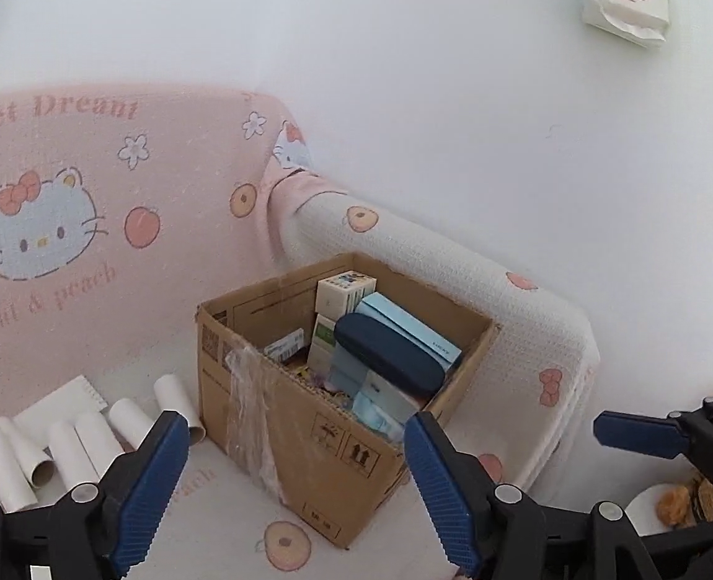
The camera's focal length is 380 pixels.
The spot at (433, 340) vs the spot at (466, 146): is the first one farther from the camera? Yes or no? no
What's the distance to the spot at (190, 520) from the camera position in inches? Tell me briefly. Roughly 12.1 in from the viewpoint.
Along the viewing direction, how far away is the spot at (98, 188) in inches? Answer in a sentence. I'd estimate 17.3 in.
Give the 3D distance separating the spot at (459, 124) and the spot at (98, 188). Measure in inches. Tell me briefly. roughly 21.4 in
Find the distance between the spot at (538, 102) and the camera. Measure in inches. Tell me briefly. About 18.5 in.
